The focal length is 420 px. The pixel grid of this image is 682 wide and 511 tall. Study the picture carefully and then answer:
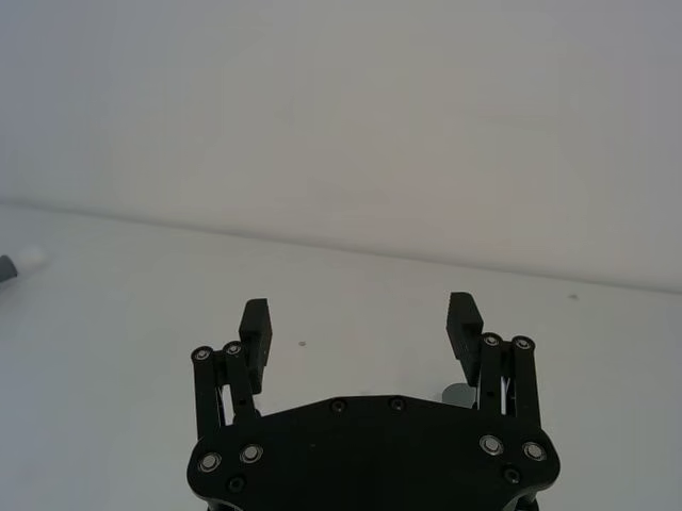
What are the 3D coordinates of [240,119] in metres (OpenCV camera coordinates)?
(-0.103, -0.136, 0.417)

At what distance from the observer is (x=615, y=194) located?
0.365 meters

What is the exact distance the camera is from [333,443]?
10.4 cm

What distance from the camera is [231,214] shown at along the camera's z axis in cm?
48.0

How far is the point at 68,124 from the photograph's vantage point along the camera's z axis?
0.460 meters

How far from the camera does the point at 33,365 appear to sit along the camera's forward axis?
12.03 inches

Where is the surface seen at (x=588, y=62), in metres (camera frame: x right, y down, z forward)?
(0.191, -0.150, 0.322)

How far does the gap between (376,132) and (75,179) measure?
14.57 inches

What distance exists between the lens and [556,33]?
0.317 m

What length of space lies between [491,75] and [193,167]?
314mm

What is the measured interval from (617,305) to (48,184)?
0.645m

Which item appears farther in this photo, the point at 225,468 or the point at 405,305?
the point at 405,305

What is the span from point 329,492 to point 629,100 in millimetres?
373

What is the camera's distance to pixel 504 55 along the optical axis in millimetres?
332

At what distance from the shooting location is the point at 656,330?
35.5 centimetres

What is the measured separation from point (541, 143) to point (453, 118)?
0.079 m

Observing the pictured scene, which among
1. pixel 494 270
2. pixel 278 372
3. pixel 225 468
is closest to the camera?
pixel 225 468

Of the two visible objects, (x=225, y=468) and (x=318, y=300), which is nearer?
(x=225, y=468)

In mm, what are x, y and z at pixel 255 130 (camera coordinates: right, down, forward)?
(-88, -126, 420)

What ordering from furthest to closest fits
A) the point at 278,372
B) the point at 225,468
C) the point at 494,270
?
the point at 494,270
the point at 278,372
the point at 225,468

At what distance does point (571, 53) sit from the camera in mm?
321

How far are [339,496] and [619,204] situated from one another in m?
0.383
